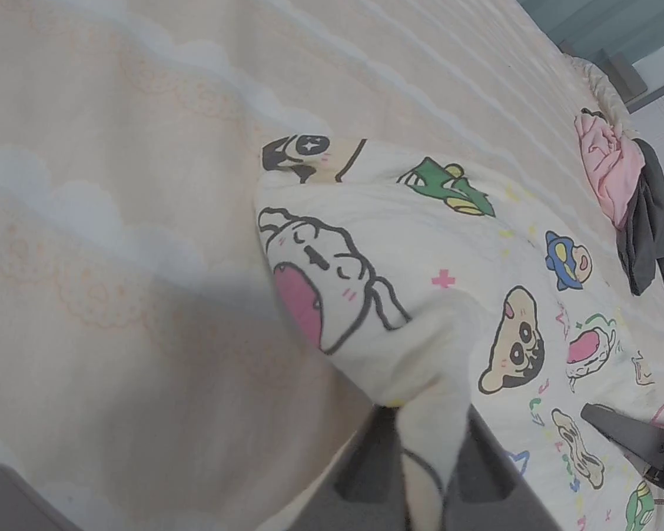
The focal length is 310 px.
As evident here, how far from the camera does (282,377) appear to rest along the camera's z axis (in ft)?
0.310

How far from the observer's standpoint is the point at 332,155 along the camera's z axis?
4.29 inches

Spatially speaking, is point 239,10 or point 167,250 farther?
point 239,10

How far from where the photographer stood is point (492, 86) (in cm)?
24.3

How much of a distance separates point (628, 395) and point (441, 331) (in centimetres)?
19.0

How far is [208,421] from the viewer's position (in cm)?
8.2

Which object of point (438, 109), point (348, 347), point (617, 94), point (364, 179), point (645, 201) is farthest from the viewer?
point (617, 94)

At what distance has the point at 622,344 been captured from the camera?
0.142m

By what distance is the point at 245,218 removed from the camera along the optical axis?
10.3cm

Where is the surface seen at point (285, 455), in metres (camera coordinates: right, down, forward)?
(-0.016, 0.056, 0.087)

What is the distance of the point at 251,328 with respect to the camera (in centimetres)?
9.5

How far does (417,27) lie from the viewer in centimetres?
20.5

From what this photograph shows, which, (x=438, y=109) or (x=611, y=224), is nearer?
(x=438, y=109)

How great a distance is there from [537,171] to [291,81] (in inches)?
9.25

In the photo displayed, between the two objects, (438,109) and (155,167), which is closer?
(155,167)

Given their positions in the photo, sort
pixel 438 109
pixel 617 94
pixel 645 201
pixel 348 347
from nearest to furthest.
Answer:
pixel 348 347 → pixel 438 109 → pixel 645 201 → pixel 617 94

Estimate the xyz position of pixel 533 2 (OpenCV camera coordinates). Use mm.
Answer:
(790, -1141, 815)

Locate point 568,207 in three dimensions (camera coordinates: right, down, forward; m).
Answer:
(0.240, -0.056, 0.246)

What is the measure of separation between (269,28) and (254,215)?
104mm

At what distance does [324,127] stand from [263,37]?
5.8 cm

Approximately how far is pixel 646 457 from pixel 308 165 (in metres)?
0.249

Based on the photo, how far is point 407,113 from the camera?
161 millimetres
